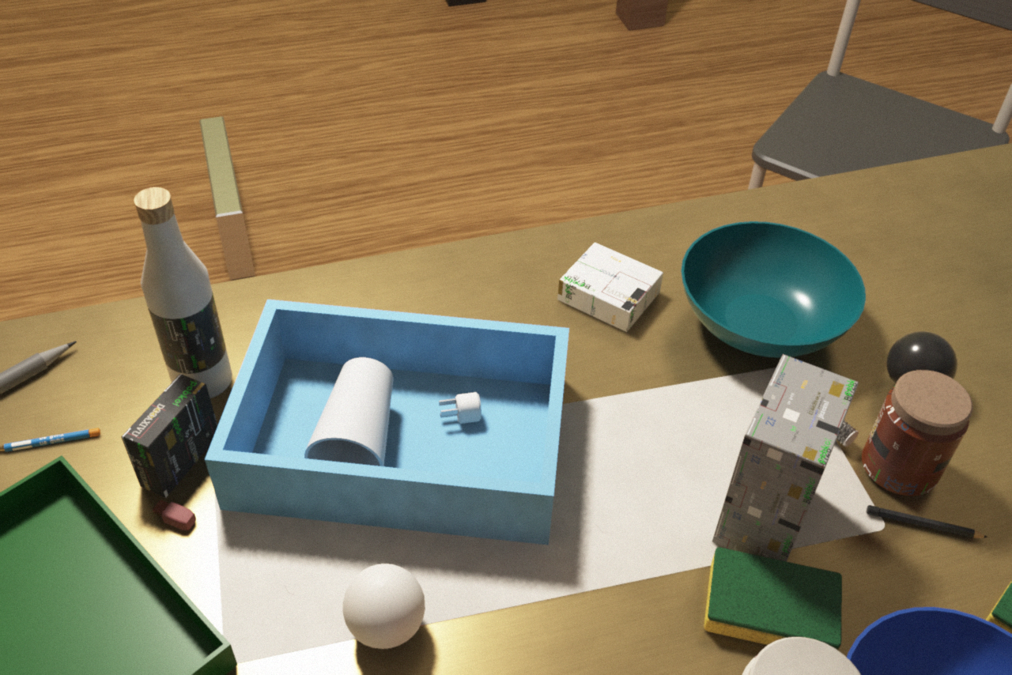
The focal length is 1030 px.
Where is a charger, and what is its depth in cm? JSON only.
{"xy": [463, 408], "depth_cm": 98.9}
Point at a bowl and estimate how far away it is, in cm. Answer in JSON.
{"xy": [772, 288], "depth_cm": 115.3}
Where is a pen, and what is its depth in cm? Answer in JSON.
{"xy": [50, 439], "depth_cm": 97.7}
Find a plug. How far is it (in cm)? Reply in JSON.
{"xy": [175, 514], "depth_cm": 91.4}
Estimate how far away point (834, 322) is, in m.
1.091
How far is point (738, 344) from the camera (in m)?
1.038
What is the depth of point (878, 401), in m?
1.048
